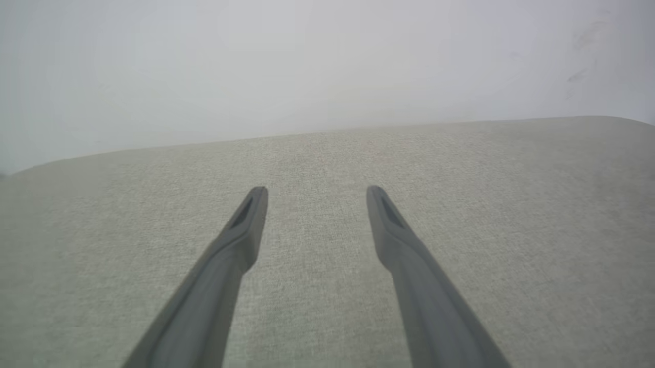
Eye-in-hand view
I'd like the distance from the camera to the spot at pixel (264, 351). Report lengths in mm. Roughly 133 mm.
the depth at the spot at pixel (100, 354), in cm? Looks like 12.9 cm.
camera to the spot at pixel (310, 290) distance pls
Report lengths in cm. Roughly 16.1 cm.
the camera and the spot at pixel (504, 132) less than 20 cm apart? Nope.
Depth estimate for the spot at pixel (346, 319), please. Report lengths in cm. It's roughly 14.6 cm from the lens.
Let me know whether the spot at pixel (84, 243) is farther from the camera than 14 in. Nope.
